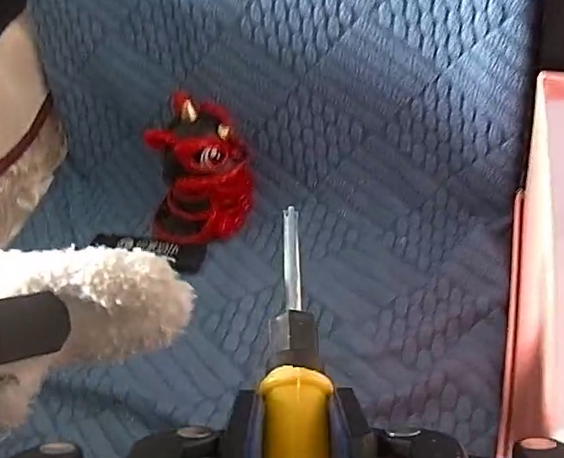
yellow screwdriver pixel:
(x=295, y=400)
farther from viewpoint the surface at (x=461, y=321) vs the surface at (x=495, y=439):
The surface at (x=461, y=321).
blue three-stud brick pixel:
Blue three-stud brick not visible.
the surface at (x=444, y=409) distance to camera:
30.3 cm.
